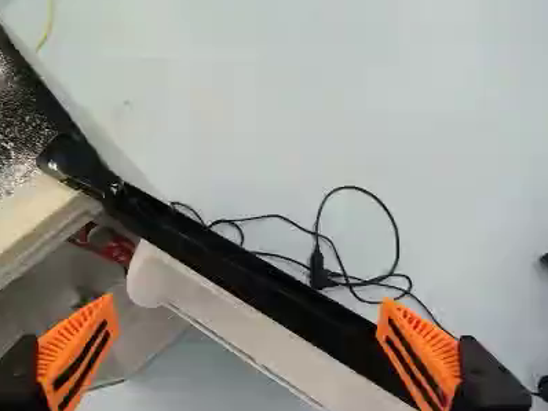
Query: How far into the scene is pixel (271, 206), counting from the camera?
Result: Around 1.2 m.
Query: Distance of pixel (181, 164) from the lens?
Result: Around 1.3 m.
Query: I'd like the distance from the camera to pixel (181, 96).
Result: Around 1.4 m.
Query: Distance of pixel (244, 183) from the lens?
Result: Around 1.2 m.
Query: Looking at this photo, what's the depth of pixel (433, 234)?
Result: Around 1.1 m.
